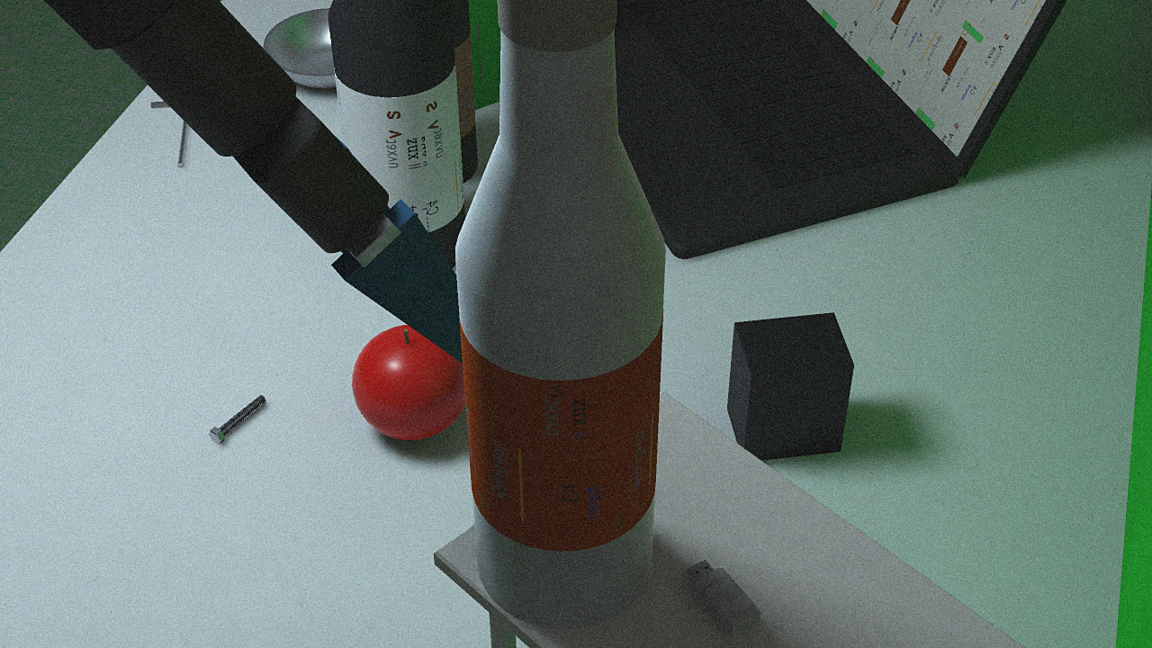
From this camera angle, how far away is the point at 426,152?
1.026 m

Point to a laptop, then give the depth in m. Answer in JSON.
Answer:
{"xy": [809, 105], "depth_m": 1.220}

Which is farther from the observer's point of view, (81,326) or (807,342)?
(81,326)

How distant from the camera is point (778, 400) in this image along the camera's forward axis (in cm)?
93.8

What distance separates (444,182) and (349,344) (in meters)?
0.122

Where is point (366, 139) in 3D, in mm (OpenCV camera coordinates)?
(-132, -116, 1019)

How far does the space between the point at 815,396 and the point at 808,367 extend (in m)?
0.024

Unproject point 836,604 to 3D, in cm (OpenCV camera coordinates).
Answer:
(8.7, 9.3, 54.0)

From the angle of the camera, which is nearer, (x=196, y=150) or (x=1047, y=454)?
(x=1047, y=454)

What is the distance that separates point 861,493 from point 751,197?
26.9cm

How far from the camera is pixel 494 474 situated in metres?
0.494

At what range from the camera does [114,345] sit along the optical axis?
3.442 ft

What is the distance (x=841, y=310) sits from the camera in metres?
1.071

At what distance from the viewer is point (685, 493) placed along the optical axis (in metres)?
0.576

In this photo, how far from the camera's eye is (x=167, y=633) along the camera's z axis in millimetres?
881

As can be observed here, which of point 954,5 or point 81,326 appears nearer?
point 81,326

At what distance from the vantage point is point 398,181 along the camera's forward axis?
1.036 metres

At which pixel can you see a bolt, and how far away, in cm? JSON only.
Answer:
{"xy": [236, 420], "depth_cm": 99.0}

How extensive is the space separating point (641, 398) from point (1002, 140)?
0.807 metres
